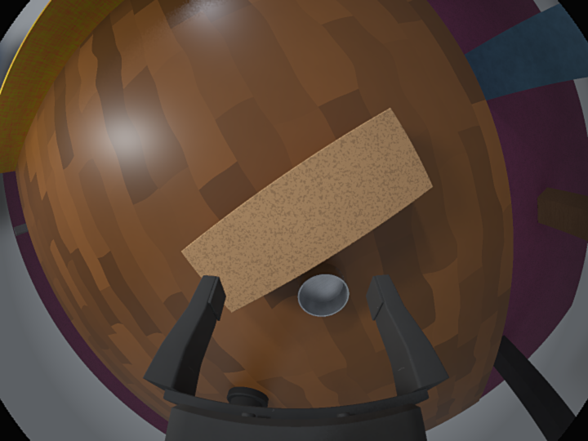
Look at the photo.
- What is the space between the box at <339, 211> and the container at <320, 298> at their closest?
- approximately 2.4 cm
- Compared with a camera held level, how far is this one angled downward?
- approximately 77°
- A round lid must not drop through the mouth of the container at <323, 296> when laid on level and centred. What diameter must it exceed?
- approximately 5.9 cm
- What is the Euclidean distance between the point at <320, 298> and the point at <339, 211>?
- approximately 14.5 cm
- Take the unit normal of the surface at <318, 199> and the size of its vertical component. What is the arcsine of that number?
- approximately 90°
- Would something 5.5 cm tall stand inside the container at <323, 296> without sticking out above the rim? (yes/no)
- no
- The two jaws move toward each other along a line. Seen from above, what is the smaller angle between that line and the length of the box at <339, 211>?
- approximately 34°
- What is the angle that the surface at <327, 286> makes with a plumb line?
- approximately 90°
